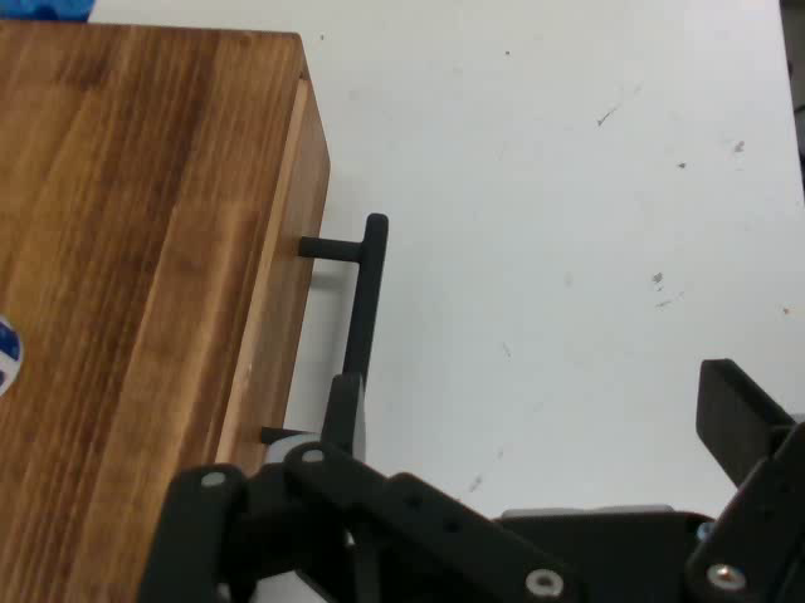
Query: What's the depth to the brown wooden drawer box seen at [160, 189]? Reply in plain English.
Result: The camera sees the brown wooden drawer box seen at [160, 189] at a depth of 42.3 centimeters.
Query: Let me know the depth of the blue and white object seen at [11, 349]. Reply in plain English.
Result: The blue and white object seen at [11, 349] is at a depth of 38.1 centimeters.
